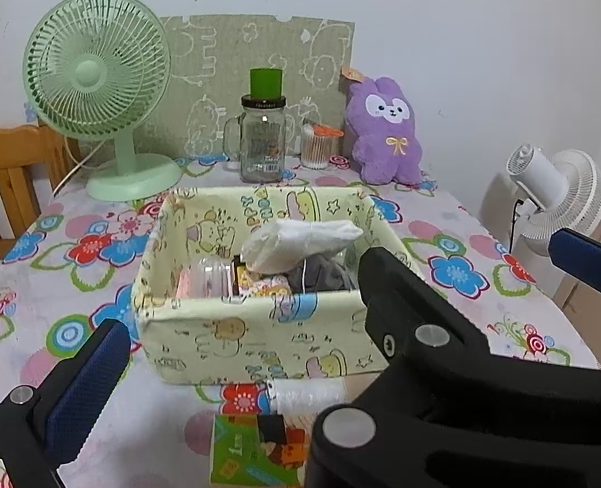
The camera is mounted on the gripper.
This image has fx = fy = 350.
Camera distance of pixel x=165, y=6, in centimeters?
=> Relative to the camera, pixel x=165, y=6 sits at a depth of 48.1 cm.
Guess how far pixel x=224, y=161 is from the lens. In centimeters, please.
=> The estimated depth of pixel x=224, y=161 from the camera is 64.2 cm.
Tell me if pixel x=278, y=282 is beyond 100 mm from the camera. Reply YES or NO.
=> YES
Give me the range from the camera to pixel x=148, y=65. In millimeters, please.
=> Along the camera's viewing axis, pixel x=148, y=65 is 366 mm out.
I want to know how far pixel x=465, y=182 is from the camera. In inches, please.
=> Relative to the camera, pixel x=465, y=182 sits at a depth of 32.3 in.
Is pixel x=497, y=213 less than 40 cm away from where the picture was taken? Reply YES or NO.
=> NO
